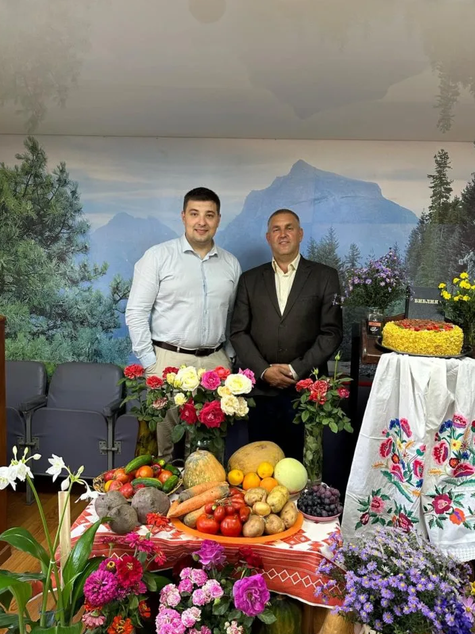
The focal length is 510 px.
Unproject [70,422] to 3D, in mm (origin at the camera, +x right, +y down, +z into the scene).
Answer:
(-1119, 709, 3417)

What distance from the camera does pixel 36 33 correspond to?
7.02 ft

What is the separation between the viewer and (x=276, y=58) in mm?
2298

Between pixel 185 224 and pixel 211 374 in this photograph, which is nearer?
pixel 211 374

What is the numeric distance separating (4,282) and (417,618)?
3.58m

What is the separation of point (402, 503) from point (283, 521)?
599 mm

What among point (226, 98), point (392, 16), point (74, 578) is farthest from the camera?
point (226, 98)

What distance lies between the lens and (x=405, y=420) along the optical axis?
6.83 feet

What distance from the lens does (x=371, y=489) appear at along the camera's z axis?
2133 mm

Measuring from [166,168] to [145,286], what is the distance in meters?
1.15

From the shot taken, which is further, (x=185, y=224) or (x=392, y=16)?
(x=185, y=224)

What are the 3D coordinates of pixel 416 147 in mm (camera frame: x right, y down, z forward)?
(1208, -1141, 3494)

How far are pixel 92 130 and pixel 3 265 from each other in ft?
4.08

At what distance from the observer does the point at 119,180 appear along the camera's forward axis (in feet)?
12.3

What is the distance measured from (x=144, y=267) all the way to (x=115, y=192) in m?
1.05

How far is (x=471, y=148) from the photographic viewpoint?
135 inches

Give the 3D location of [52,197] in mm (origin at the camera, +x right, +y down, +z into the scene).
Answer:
(-1369, -886, 3793)

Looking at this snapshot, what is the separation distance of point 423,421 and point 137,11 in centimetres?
191

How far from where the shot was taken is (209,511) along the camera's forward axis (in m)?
1.75

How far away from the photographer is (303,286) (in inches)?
116

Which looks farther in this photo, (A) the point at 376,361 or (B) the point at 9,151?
(B) the point at 9,151

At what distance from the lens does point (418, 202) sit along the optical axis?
3.51 meters

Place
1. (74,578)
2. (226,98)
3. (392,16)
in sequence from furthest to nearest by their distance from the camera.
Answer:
(226,98), (392,16), (74,578)
